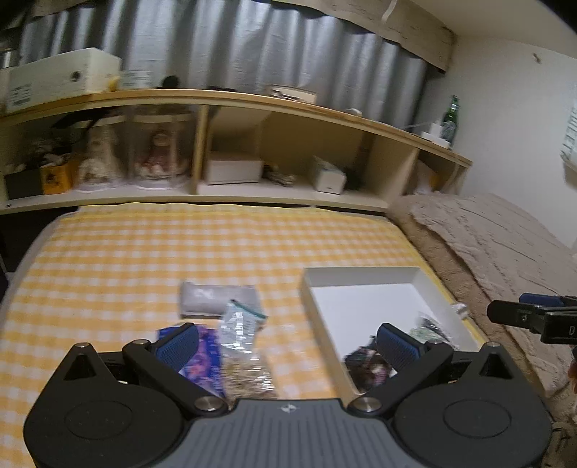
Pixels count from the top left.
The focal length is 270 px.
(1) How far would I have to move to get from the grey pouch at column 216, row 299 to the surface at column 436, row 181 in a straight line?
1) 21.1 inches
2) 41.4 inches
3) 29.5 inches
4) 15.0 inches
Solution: 2
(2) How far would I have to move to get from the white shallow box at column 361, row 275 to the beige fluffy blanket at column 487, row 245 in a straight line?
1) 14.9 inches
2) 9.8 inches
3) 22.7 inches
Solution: 1
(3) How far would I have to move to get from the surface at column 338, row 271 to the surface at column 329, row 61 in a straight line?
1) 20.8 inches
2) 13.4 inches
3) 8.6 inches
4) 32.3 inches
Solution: 4
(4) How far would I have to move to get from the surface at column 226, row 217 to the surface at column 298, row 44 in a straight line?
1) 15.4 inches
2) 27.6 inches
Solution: 2
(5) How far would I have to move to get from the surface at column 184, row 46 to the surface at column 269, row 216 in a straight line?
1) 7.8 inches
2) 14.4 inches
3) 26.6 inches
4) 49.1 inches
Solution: 3
